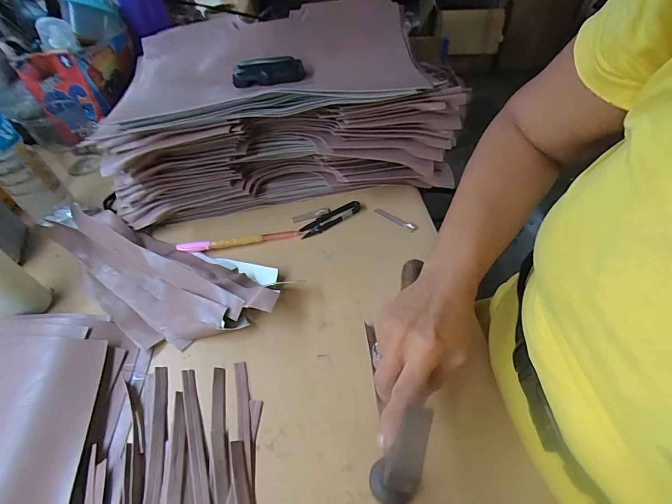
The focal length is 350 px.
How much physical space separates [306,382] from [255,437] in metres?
0.07

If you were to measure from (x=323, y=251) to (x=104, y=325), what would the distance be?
26.0 cm

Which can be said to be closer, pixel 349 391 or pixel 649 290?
pixel 649 290

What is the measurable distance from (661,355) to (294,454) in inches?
10.41

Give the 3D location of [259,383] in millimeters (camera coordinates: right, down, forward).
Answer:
(-75, 129, 342)

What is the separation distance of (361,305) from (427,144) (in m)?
0.23

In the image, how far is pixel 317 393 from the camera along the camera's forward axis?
0.33m

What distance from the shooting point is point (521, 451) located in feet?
0.94

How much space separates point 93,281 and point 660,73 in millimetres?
558

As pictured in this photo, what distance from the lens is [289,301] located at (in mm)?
401

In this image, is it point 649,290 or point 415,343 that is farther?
point 415,343

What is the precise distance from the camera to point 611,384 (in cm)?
18.7

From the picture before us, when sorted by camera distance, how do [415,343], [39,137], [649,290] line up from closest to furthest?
[649,290] < [415,343] < [39,137]

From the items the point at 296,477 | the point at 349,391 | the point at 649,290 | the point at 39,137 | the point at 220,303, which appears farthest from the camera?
the point at 39,137

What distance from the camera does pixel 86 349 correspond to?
0.35 meters

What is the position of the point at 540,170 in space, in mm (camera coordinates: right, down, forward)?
(180, -71, 304)

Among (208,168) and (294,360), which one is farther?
(208,168)

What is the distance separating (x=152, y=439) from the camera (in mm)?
310

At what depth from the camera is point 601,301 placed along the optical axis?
0.642 ft

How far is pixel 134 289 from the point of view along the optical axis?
42.9 cm

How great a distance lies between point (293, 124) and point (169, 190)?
197 mm

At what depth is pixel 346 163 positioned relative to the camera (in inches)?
19.76

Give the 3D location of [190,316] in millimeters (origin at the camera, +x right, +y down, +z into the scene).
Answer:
(-160, 71, 380)
